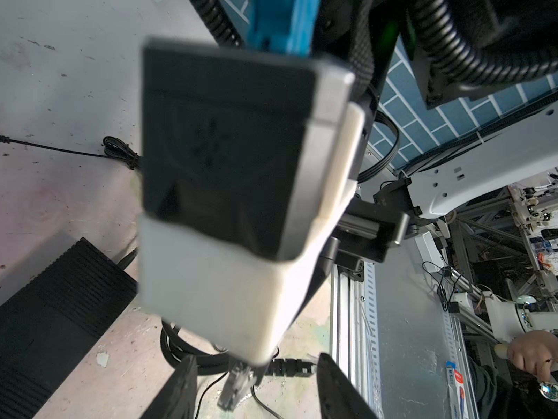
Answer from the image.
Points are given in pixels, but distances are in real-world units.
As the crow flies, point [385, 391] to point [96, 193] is 53.4 cm.
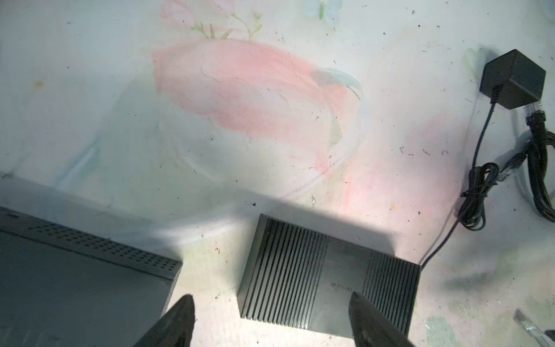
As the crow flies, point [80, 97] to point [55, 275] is 11.2 cm.
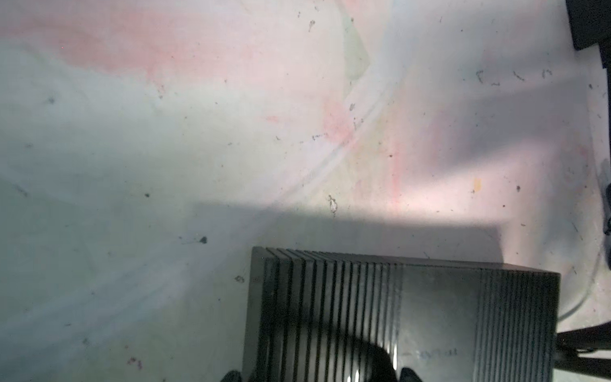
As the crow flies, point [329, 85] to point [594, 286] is 21.9 cm.
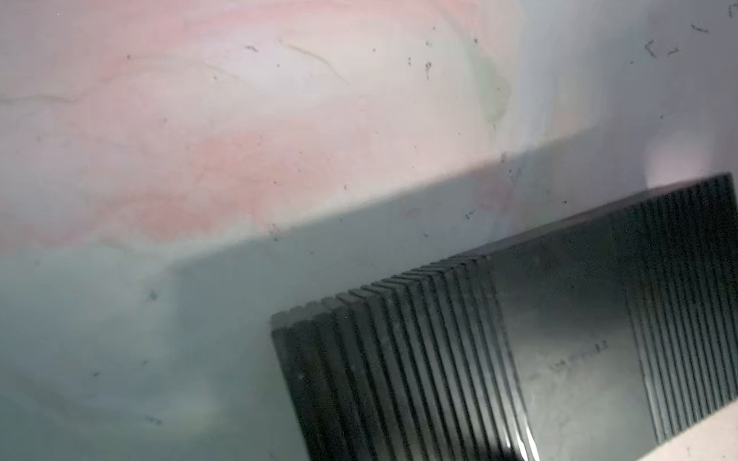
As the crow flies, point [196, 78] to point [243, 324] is 6.0 cm.
